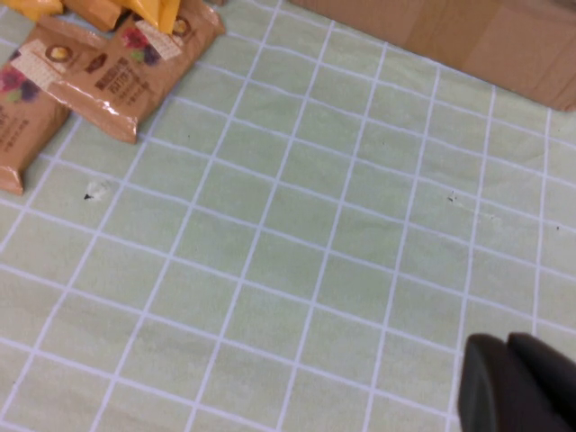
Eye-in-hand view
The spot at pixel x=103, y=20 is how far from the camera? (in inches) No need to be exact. Looks like 16in.
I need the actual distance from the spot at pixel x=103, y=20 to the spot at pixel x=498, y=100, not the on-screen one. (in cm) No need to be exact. Around 33cm, point to point.
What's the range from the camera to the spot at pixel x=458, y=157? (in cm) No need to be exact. 43cm.
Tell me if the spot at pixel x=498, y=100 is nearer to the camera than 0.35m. no
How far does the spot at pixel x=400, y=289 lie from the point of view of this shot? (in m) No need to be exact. Somewhere near 0.37m.
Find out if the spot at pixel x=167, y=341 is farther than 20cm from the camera yes
